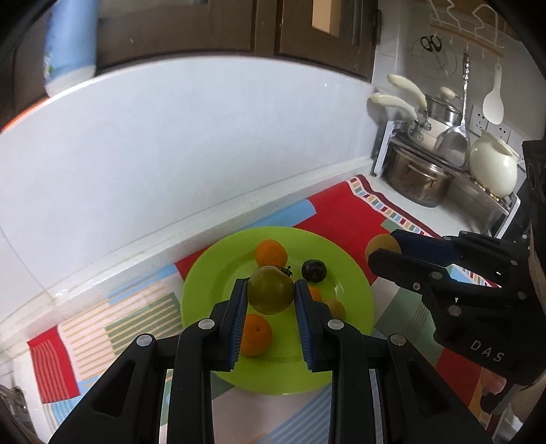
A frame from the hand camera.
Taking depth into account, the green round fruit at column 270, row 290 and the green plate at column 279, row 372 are 12 cm apart.
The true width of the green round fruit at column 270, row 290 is 3 cm.
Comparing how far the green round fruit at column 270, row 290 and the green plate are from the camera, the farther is the green plate.
